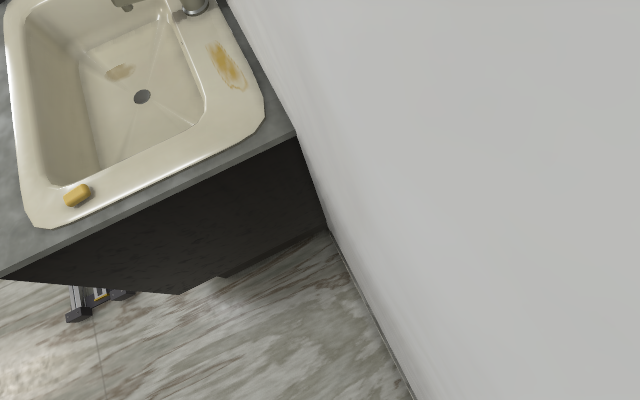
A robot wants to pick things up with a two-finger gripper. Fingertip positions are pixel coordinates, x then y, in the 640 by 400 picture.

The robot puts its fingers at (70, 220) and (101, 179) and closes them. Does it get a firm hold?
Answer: No

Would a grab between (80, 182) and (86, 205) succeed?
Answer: Yes

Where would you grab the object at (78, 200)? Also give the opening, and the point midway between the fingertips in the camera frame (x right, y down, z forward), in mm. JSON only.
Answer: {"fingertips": [[64, 218], [93, 176]], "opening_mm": 88, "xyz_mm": [-440, -6, 564]}

